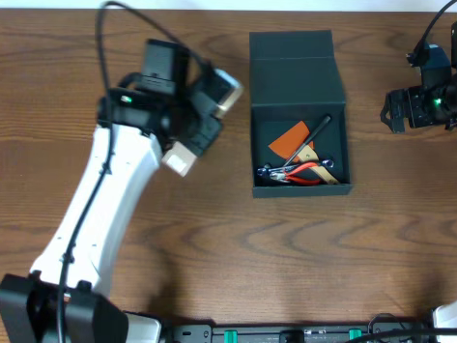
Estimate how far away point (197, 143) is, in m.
0.68
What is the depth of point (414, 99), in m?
0.69
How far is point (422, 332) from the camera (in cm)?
70.7
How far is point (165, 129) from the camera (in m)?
0.52
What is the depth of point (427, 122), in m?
0.70
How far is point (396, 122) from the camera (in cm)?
71.2
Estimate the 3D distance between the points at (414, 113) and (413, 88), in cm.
4.0
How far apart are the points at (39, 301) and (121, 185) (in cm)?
14.3
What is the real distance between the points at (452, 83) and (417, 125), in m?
0.09
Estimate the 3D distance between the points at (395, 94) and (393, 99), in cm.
0.9
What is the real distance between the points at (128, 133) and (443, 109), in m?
0.45
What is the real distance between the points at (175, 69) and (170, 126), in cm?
9.1
